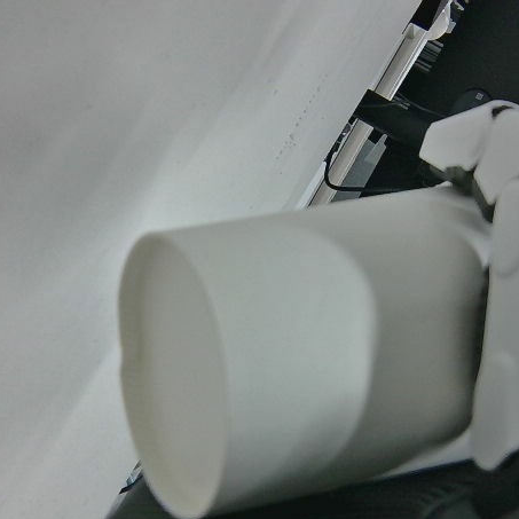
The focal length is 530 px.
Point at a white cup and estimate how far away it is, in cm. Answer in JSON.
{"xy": [299, 352], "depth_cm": 9.4}
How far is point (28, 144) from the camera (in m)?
0.14
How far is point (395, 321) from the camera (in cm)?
10.1
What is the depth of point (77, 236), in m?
0.18
